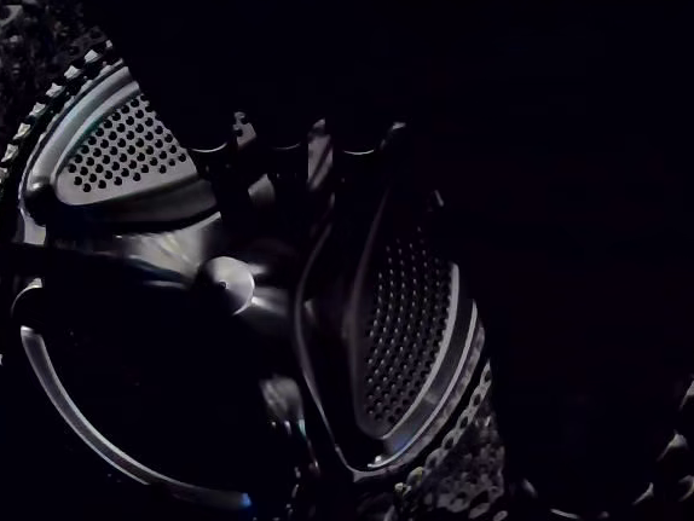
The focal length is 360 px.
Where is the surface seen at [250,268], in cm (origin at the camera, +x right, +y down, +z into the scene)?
(-4.4, 0.4, 16.7)

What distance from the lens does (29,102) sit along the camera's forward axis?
0.38m

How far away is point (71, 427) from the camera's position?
1.295 ft

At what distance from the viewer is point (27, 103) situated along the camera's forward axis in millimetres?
384

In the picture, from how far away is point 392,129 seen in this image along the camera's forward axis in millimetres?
96

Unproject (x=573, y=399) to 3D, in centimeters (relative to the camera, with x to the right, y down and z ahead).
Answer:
(5.8, 3.6, 8.9)

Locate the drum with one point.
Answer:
[403,331]

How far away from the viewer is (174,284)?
183mm

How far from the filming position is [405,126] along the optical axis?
0.284 ft

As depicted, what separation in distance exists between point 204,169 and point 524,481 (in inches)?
5.84

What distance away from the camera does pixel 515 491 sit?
98 millimetres

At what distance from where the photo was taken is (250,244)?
0.550ft
